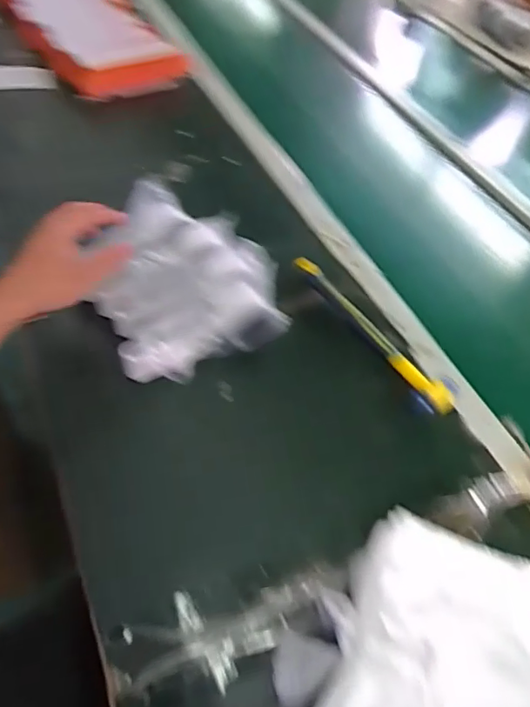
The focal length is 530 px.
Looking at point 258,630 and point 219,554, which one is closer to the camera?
point 258,630

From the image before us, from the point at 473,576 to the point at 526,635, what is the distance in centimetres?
5.0

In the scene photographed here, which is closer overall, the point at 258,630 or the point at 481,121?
the point at 258,630

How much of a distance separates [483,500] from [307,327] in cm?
26.6

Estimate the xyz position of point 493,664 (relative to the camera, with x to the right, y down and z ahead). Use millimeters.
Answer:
(162, 220, 385)

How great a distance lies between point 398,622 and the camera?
15.36 inches

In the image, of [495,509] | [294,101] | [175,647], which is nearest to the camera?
[175,647]

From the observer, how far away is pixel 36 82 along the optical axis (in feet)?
3.02

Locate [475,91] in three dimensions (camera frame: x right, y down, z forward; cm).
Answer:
(69.3, -86.2, 171.2)

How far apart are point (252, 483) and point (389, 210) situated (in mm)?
1520

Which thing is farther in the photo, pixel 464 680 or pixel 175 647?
pixel 175 647

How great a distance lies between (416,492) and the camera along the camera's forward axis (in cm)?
52.9

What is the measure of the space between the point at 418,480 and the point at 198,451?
0.760 ft

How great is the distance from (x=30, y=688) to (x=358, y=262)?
67.7 centimetres

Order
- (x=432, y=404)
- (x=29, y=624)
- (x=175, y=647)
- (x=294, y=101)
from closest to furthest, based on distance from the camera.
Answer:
(x=175, y=647), (x=432, y=404), (x=29, y=624), (x=294, y=101)

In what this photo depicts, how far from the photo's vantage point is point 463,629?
0.39 metres

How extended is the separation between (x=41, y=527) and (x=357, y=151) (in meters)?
1.49

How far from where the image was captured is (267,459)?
579 millimetres

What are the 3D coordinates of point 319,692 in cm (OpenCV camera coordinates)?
(3.8, 23.5, 37.9)

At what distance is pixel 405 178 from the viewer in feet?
5.82

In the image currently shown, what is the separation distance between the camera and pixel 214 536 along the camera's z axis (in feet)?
1.85

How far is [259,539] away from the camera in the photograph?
0.56 metres

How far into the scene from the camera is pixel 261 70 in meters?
1.66
